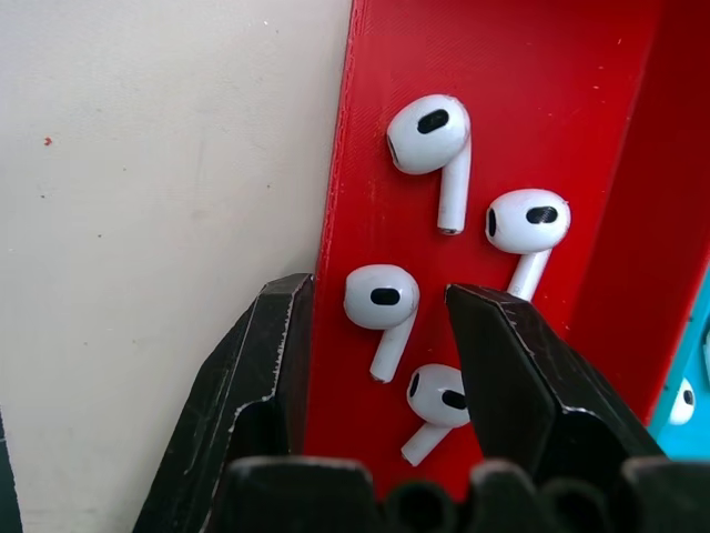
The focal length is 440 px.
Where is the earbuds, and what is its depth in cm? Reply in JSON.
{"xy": [381, 300], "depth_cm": 9.8}
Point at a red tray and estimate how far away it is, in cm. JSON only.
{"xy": [521, 99], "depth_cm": 10.2}
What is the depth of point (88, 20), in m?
0.090
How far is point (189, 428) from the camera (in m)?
0.061
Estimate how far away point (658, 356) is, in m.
0.092
